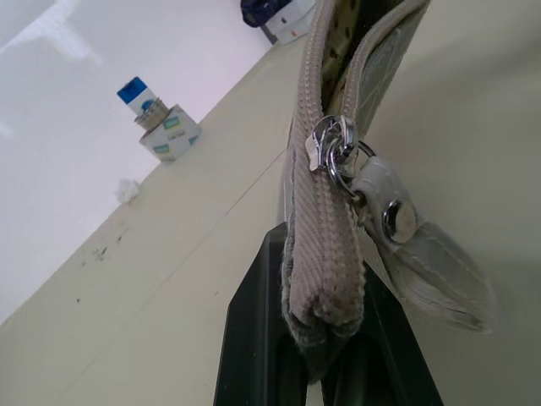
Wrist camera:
Input: Estimate depth: the surface at [326, 211].
Output: 6.2 centimeters.
Input: Does the surface at [334, 366] lie beyond 4 centimeters of the camera? Reply YES or NO.
Output: YES.
Input: If you measured from the camera, would the surface at [350, 124] or the surface at [215, 216] be closer?
Output: The surface at [350, 124].
